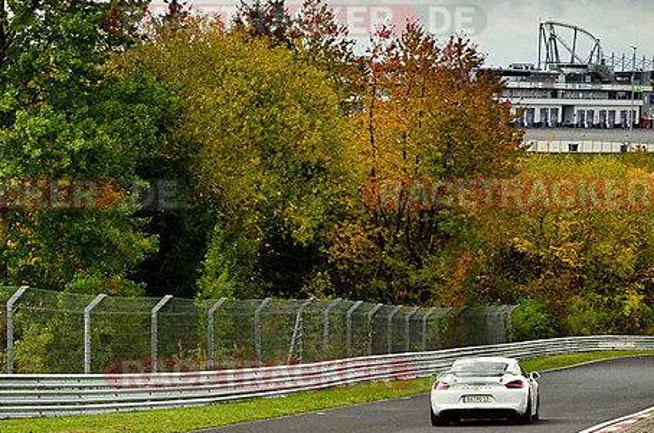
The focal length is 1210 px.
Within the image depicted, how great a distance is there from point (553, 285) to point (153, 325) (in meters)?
53.1

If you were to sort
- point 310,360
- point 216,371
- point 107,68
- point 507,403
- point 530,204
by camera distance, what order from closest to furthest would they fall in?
point 507,403 < point 216,371 < point 310,360 < point 107,68 < point 530,204

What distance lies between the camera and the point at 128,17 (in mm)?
38813

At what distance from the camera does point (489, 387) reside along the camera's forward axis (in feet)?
73.5

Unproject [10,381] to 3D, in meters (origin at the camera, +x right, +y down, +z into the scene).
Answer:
(-5.66, 2.97, 21.48)

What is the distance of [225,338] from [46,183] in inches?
356

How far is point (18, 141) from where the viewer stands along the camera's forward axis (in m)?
33.5

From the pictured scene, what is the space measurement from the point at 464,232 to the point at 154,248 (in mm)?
18491

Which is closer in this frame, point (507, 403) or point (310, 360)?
point (507, 403)

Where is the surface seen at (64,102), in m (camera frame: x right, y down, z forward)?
(-7.76, -3.36, 35.52)

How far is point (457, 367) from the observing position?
2305 cm

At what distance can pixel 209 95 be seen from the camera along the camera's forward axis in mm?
46955

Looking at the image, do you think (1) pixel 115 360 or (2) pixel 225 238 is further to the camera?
(2) pixel 225 238

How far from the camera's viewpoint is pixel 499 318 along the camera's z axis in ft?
187

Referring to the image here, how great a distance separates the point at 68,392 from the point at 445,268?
30.7 meters

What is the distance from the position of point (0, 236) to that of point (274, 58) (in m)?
20.3

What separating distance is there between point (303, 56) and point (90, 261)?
2442 centimetres

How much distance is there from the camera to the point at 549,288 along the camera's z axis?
75.1 meters

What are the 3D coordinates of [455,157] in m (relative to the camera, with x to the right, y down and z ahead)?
(5.34, -2.45, 50.39)

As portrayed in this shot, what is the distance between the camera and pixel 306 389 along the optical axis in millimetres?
32485

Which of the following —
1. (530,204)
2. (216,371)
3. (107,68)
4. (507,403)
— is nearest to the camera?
(507,403)

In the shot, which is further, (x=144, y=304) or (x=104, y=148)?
(x=104, y=148)

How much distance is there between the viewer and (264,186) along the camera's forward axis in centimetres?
4868
